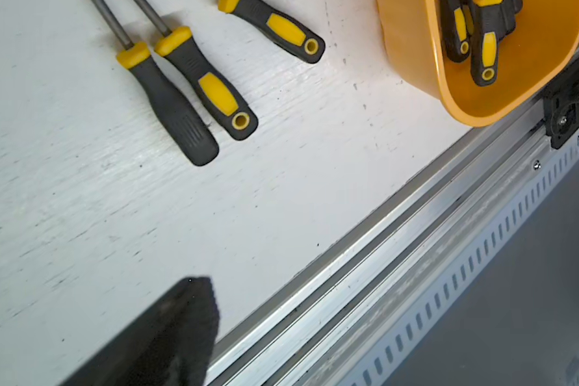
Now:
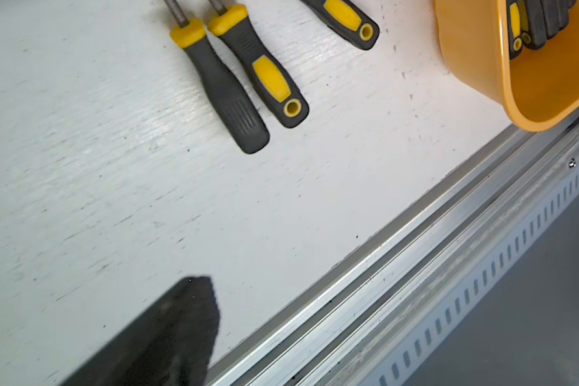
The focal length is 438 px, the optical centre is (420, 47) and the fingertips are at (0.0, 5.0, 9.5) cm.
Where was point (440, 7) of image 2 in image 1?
[384, 12]
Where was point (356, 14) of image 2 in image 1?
[300, 30]
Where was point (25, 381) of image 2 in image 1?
out of view
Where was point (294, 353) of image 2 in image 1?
[260, 363]
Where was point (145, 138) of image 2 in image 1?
[97, 156]
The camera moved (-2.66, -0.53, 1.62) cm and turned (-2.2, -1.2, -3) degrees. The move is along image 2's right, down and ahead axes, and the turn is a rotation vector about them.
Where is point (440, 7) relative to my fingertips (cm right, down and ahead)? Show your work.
In image 1: (384, 12)
Lens distortion: small
Corrected for the turn = (384, 12) rotated by (2.2, 1.2, 3) degrees = (395, -7)
Parallax in x = 395 - 440 = -45 px
Pixels from centre = 395 - 420 = -25 px
Depth = (focal length * move right - pixels from centre * move ahead) / parallax = (438 * (-2.66) - (-25) * 1.62) / (-45) = (-1165.08 - (-40.5)) / (-45) = -1124.58 / (-45) = 25.0 cm
Right of the camera: about 1.2 cm
Down from the camera: about -2.1 cm
From the fingertips = (right, down, depth) - fingertips = (1.2, -2.1, 25.0) - (0.0, 5.0, 9.5) = (1.2, -7.1, 15.5) cm
Would the fingertips close on that exact spot? no
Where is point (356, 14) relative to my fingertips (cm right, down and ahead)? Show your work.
In image 1: (300, 30)
Lens distortion: small
Corrected for the turn = (300, 30) rotated by (2.2, 1.2, 3) degrees = (311, 7)
Parallax in x = 311 - 356 = -45 px
Pixels from centre = 311 - 420 = -109 px
Depth = (focal length * move right - pixels from centre * move ahead) / parallax = (438 * (-2.66) - (-109) * 1.62) / (-45) = (-1165.08 - (-176.58)) / (-45) = -988.5 / (-45) = 22.0 cm
Right of the camera: about -3.2 cm
Down from the camera: about -1.5 cm
From the fingertips = (right, down, depth) - fingertips = (-3.2, -1.5, 22.0) - (0.0, 5.0, 9.5) = (-3.2, -6.5, 12.5) cm
Would the fingertips close on that exact spot? no
